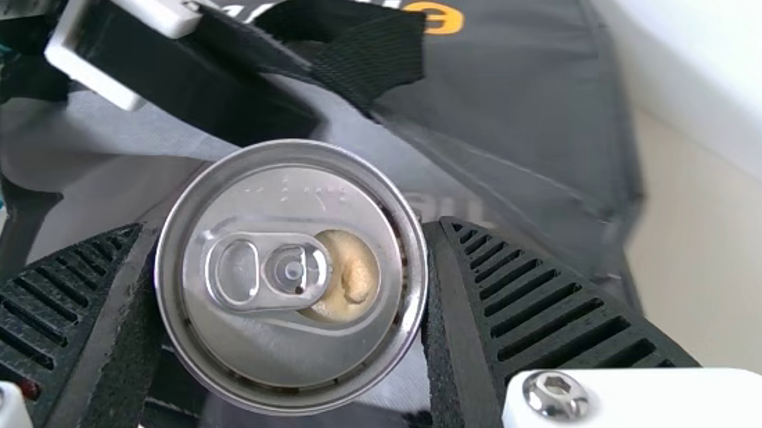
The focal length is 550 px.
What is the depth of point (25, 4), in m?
0.16
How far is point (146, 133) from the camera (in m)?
0.22
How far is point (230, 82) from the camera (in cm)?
19.0
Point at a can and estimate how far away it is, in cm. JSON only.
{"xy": [291, 268], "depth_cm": 10.4}
